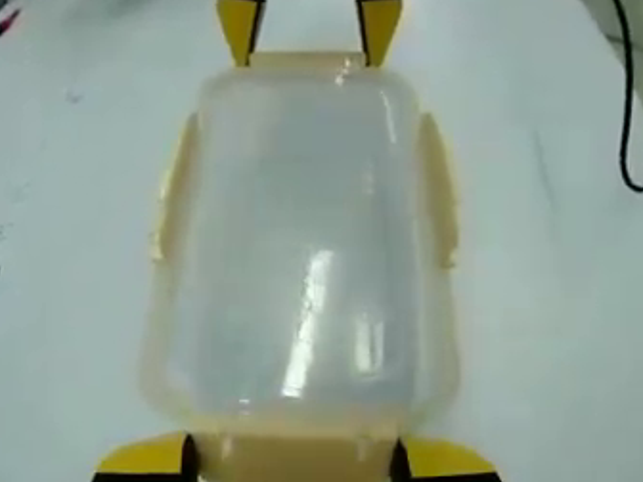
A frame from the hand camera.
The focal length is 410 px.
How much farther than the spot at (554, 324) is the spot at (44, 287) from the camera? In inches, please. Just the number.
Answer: 1.7
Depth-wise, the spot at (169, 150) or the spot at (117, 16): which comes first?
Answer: spot at (169, 150)
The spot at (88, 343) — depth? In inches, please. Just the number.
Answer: 9.3
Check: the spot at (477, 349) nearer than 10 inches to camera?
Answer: Yes.
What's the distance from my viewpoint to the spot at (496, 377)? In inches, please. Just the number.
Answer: 8.2
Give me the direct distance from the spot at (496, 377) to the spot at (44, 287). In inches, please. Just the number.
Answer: 12.6
